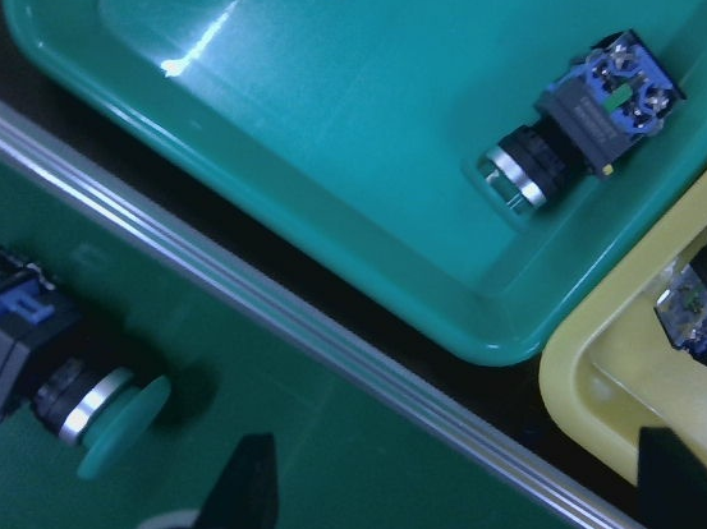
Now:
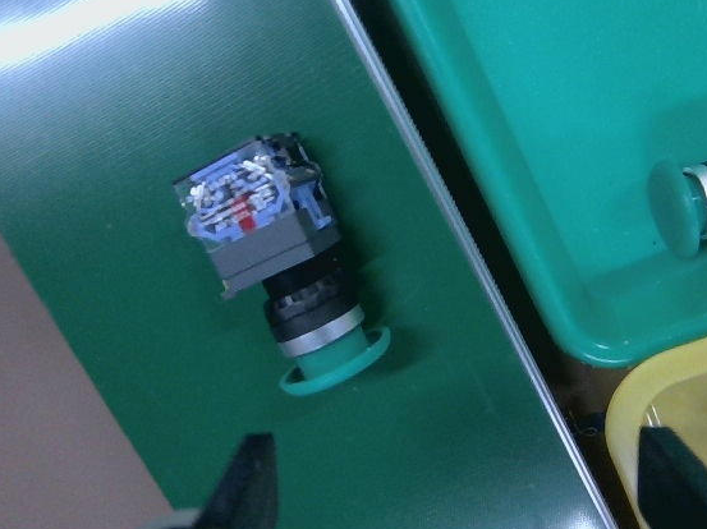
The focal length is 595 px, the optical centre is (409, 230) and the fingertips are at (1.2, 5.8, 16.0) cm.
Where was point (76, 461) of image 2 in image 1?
out of view
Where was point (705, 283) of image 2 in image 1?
[571, 241]
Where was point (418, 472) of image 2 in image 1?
out of view
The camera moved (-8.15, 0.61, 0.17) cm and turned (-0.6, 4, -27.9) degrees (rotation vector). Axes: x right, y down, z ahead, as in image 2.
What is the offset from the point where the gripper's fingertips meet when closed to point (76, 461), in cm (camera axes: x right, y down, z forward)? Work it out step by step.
In image 1: out of view, so can't triangulate
Estimated depth ≈ 31.9 cm
Right of the camera ≈ -18.0 cm
Down from the camera ≈ 12.5 cm
Offset = (right, down, depth) - fingertips = (-18.0, 12.5, 31.9) - (1.2, 5.8, 16.0) = (-19.2, 6.7, 15.9) cm
Is that point where the fingertips would close? no
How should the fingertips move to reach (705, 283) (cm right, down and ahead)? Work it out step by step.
In image 1: (571, 241)
Lens distortion: small
Without the rotation = (571, 241) rotated by (0.6, -4, 27.9) degrees = (507, 298)
Shift in x = 507 - 705 = -198 px
Pixels from centre = 507 - 409 = 98 px
Depth = (focal length × move right - pixels from centre × move ahead) / shift = (595 × (-8.15) - 98 × 0.17) / (-198) = (-4849.25 - 16.66) / (-198) = -4865.91 / (-198) = 24.6 cm
Right of the camera = (x - centre x) × depth / focal length = (705 - 409) × 24.6 / 595 = 12.2 cm
Down from the camera = (y - centre y) × depth / focal length = (283 - 230) × 24.6 / 595 = 2.2 cm
Offset = (right, down, depth) - fingertips = (12.2, 2.2, 24.6) - (1.2, 5.8, 16.0) = (11.0, -3.6, 8.6) cm
Is that point where the fingertips would close? no
